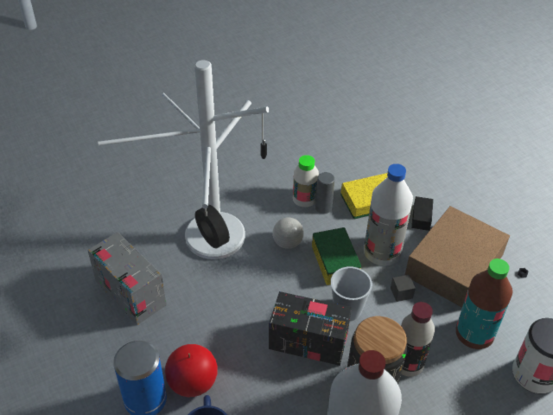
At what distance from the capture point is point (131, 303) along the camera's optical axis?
122.6 cm

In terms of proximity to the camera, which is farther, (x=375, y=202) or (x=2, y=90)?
(x=2, y=90)

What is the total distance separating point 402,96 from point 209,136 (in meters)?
0.648

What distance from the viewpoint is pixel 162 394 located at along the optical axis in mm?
1135

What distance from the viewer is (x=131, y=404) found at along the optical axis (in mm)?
1119

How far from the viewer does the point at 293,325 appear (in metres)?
1.181

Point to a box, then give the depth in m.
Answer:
(128, 277), 1.226 m

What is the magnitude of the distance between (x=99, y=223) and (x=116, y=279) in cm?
23.0

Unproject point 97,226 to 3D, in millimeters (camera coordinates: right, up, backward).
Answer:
(-340, -37, -1419)

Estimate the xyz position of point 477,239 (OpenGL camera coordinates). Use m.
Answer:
(0.358, -0.058, -1.334)

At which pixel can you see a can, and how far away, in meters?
(140,378), 1.065 meters

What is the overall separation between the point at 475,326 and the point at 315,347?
0.851 feet

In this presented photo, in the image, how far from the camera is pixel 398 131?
5.308 feet

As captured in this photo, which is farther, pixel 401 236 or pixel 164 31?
pixel 164 31

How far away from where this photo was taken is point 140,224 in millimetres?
1425

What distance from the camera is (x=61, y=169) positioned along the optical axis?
1.524m

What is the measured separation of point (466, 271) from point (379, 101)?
1.780 feet

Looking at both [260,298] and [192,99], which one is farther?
[192,99]

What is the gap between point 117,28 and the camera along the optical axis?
1872mm
